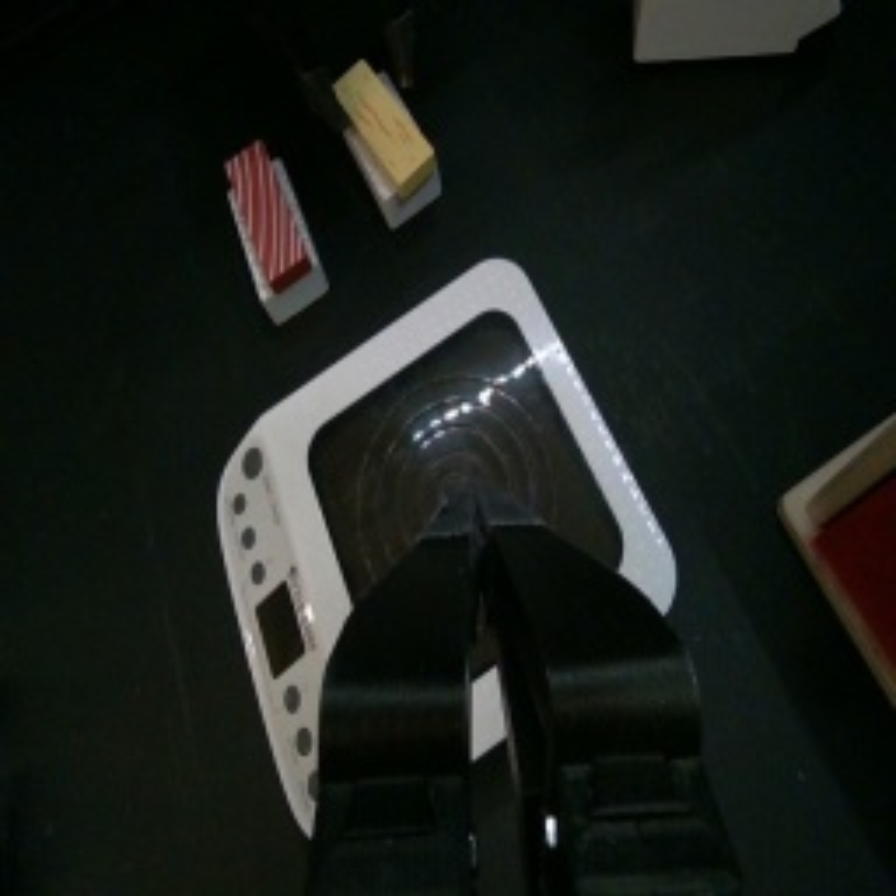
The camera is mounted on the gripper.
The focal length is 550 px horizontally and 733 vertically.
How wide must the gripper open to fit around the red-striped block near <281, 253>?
27 millimetres
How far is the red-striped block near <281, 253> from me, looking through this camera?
317 millimetres
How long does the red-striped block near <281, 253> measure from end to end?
82 millimetres
